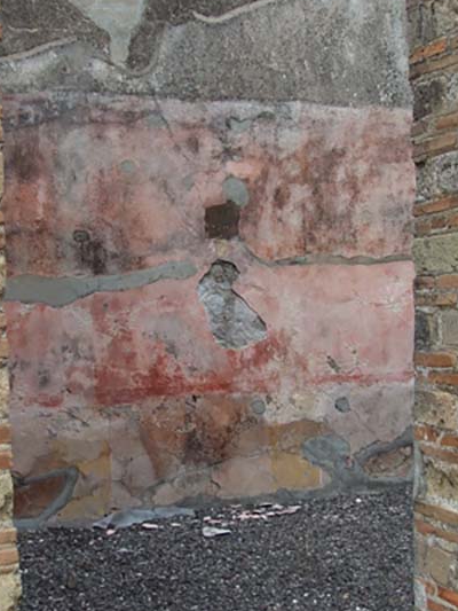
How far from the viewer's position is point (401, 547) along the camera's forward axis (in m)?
6.30

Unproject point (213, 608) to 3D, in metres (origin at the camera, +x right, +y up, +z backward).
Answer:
(-0.08, -1.65, -5.34)

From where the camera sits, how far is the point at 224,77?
7.26 meters

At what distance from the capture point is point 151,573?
5.87 metres

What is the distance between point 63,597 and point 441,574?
2.98 m

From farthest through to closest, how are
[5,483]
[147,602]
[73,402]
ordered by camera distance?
[73,402], [147,602], [5,483]

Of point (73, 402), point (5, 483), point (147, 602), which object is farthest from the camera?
point (73, 402)

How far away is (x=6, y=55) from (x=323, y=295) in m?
2.86

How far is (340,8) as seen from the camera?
24.9 ft

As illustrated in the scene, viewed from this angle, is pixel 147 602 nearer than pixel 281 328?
Yes

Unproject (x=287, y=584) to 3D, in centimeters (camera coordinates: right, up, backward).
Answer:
(34, -162, -569)

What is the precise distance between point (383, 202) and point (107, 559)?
11.3 feet

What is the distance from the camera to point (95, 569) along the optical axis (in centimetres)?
596

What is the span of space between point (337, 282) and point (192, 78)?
1.86 metres

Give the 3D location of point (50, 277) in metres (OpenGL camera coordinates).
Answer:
(-1.23, 0.19, -6.77)

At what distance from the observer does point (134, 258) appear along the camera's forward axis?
22.8 ft

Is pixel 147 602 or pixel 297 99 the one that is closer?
pixel 147 602

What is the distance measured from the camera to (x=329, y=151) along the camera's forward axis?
24.7 ft

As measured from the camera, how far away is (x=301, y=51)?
745 cm

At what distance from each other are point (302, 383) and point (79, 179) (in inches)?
87.6

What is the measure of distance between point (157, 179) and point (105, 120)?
542mm

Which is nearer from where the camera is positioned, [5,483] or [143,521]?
[5,483]

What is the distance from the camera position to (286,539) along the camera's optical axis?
6.45m
